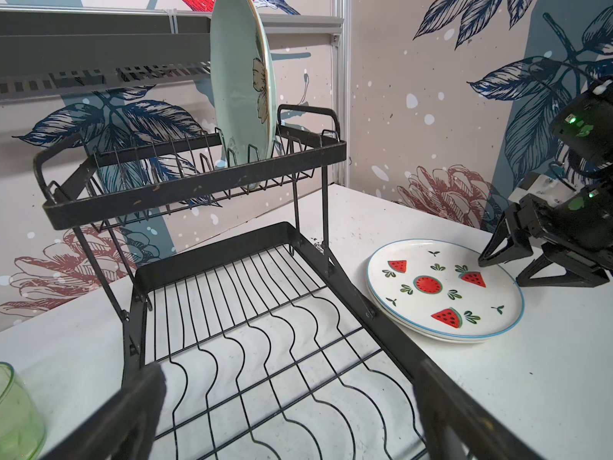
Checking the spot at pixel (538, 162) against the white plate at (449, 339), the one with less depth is the white plate at (449, 339).
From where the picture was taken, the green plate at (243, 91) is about 12 inches away.
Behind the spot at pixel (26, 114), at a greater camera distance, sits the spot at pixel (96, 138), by 3 inches.
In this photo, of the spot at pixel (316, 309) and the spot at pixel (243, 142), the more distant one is the spot at pixel (316, 309).
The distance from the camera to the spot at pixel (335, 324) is 15 inches.
